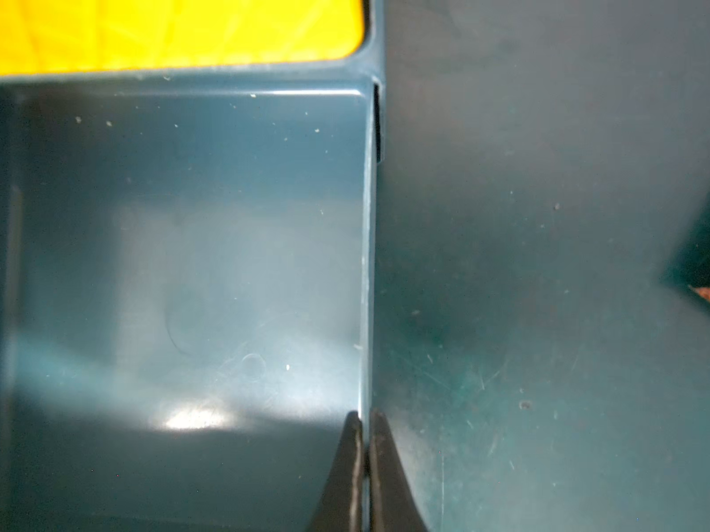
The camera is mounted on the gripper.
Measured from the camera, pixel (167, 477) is 5.5 inches away.
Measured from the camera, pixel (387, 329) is 5.8 inches away.
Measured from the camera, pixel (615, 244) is 5.5 inches away.
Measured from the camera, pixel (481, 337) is 5.7 inches away.
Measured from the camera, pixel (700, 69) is 5.4 inches away.
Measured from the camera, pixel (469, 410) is 5.7 inches away.
